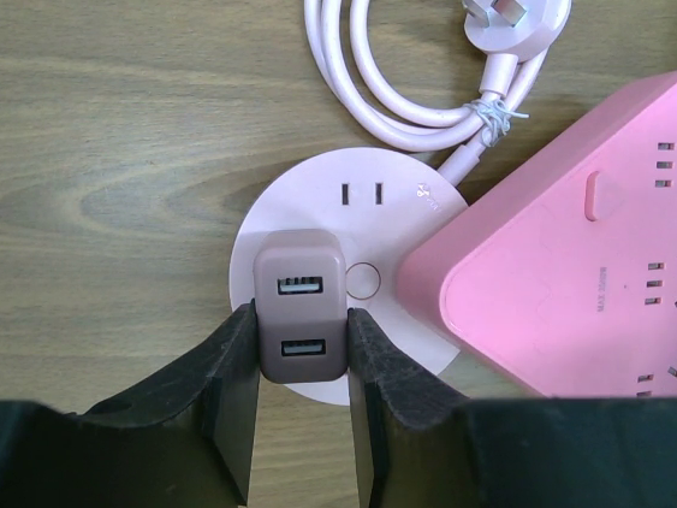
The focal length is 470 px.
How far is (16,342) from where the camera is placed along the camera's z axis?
7.41 inches

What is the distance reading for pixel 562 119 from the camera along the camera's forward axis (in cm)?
21.4

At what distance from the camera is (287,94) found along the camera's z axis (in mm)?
193

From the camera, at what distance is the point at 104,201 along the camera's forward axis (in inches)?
7.36

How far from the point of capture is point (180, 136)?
18.9 centimetres

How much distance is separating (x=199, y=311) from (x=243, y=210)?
4.7cm

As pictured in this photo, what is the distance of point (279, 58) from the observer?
191 mm

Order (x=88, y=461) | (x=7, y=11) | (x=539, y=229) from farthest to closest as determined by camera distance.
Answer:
(x=7, y=11) > (x=539, y=229) > (x=88, y=461)

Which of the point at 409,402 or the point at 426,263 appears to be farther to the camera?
the point at 426,263

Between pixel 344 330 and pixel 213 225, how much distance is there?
3.53 inches

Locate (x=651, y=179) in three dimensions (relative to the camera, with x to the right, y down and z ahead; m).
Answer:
(0.107, -0.025, 0.164)

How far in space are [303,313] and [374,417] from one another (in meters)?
0.067

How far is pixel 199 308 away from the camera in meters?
0.199

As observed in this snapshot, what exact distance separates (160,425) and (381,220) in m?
0.130

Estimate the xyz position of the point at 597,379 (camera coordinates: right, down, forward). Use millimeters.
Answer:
(91, 45, 167)

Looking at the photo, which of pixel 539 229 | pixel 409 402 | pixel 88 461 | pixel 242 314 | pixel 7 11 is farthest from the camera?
pixel 7 11

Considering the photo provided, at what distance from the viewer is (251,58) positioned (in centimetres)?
19.0

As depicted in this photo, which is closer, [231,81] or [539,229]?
[539,229]

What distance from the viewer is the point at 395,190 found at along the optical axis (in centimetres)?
17.6

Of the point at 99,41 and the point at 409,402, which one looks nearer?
the point at 409,402

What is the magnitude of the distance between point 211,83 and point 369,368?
0.472 ft

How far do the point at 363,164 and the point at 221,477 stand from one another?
0.118 m

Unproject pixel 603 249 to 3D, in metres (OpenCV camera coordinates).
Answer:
(0.090, -0.001, 0.161)
